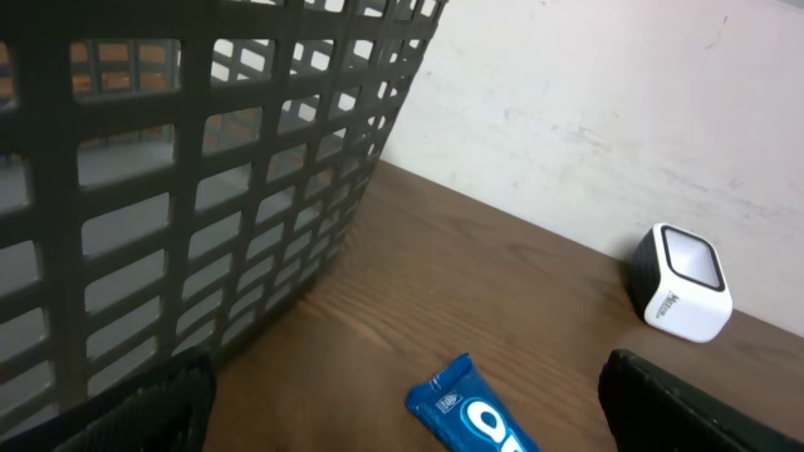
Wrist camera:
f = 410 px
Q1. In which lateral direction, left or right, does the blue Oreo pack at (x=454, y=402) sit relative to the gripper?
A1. The blue Oreo pack at (x=454, y=402)? right.

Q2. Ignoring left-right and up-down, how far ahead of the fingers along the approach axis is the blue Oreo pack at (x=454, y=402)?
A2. Still 123 mm.

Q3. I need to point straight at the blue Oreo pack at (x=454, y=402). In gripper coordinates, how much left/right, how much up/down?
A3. The gripper should go 34 mm to the right and 154 mm down.

